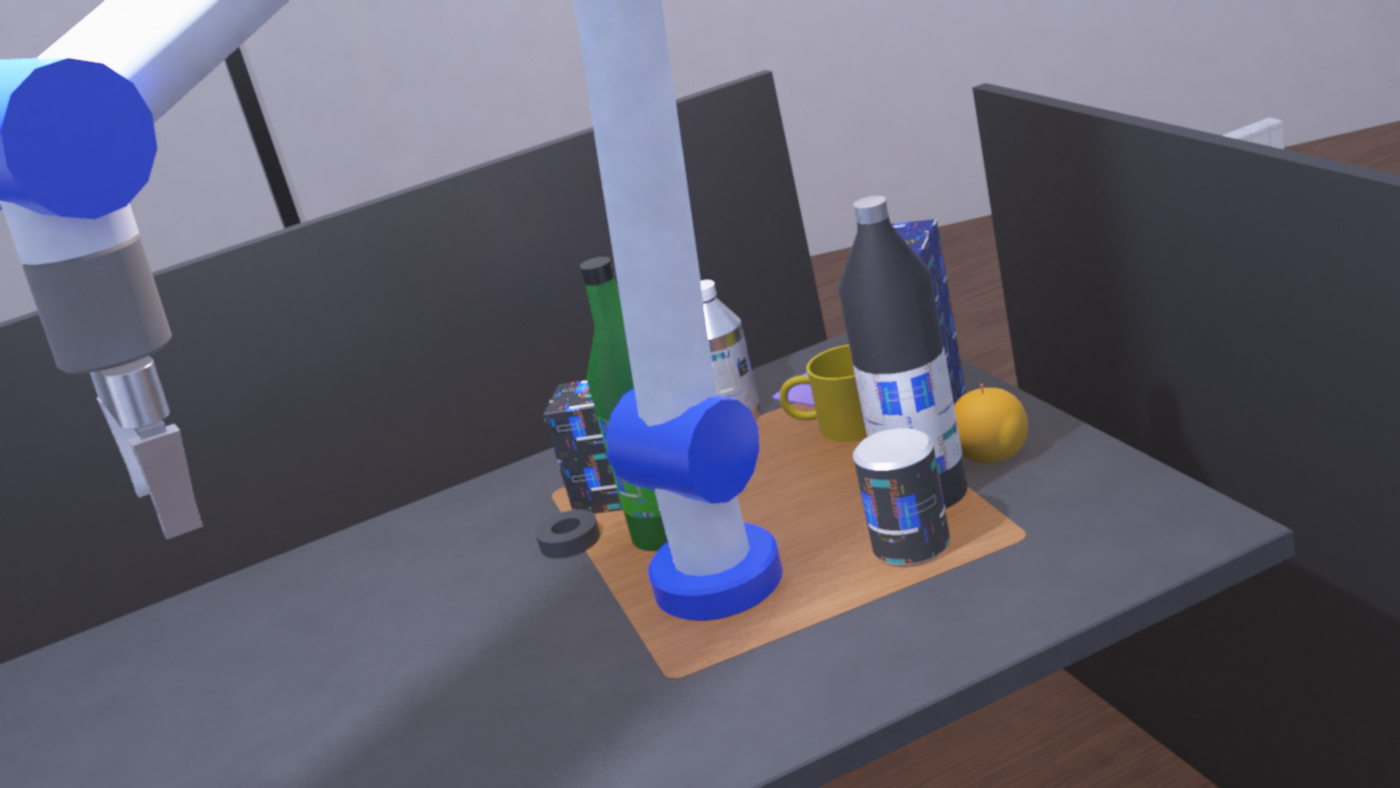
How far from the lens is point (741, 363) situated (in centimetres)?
173.7

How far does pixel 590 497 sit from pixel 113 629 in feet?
1.77

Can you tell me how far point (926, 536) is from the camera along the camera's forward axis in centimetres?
140.3

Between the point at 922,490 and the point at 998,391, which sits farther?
the point at 998,391

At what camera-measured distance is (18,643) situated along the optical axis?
1.86 metres

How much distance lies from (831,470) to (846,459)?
0.99 inches

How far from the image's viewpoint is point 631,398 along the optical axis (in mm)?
1400

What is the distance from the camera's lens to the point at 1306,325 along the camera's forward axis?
4.946ft

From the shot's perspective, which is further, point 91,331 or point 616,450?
point 616,450

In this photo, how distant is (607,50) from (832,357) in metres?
0.57

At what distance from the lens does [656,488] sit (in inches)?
54.99

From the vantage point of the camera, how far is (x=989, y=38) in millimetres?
3900

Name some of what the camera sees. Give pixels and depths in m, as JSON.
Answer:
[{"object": "can", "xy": [902, 497], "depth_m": 1.383}]

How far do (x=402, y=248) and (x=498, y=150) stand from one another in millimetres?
2107

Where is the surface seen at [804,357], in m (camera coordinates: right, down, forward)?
(0.130, -0.045, 1.902)

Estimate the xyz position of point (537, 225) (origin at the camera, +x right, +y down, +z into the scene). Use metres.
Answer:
(-0.209, -0.216, 1.963)

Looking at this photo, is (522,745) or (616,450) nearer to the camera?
(522,745)

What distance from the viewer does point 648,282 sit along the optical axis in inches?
51.70
